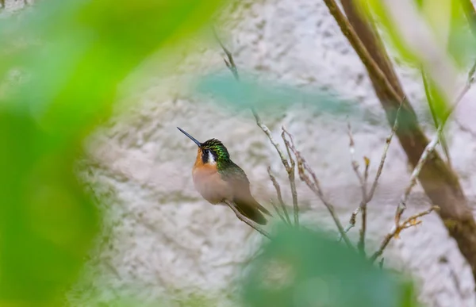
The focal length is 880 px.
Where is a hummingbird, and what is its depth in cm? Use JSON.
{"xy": [224, 179], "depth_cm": 63.1}
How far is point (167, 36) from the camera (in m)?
0.303
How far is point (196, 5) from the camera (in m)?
0.307
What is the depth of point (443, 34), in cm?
38.3
